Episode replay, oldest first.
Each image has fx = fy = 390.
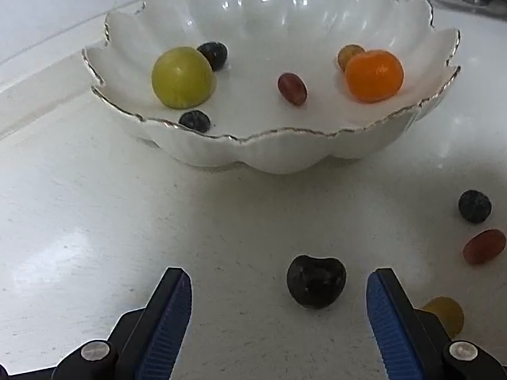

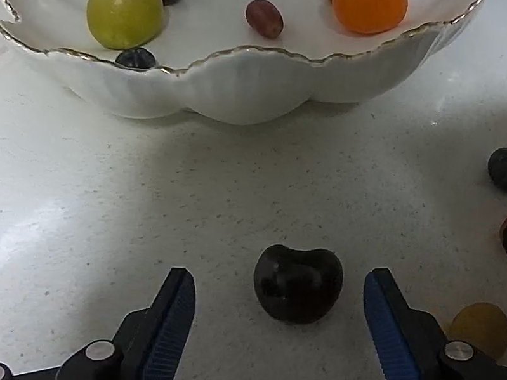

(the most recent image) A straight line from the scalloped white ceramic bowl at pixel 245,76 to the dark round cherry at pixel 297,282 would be 6.6 cm long.
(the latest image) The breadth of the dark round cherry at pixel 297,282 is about 2.9 cm.
